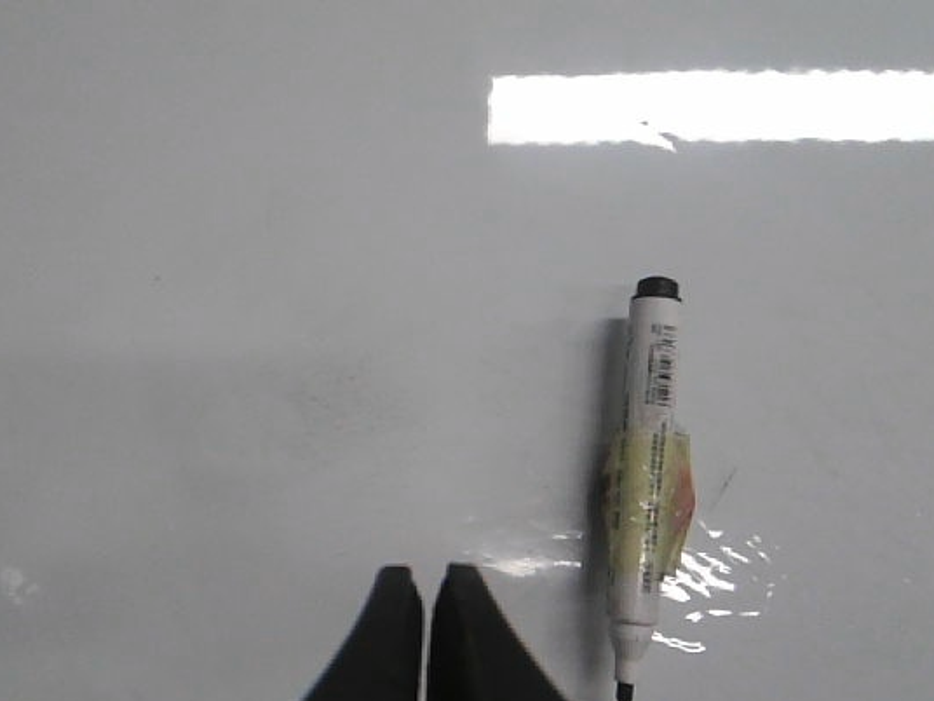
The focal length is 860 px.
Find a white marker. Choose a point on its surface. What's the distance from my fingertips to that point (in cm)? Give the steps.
Where the fingertips would meet: pixel (425, 628), depth ≈ 11.6 cm
White marker: pixel (649, 510), depth ≈ 25.1 cm
Forward = object depth − fingertip depth = 25.1 − 11.6 = 13.5 cm
Right of the fingertips ≈ 6.5 cm
Down from the fingertips ≈ 0.4 cm
Straight-line distance = √(forward² + right² + down²) = √(13.5² + 6.5² + 0.4²) = 15.0 cm
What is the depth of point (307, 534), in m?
0.277
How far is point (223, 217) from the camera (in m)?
0.285
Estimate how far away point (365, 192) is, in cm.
28.7
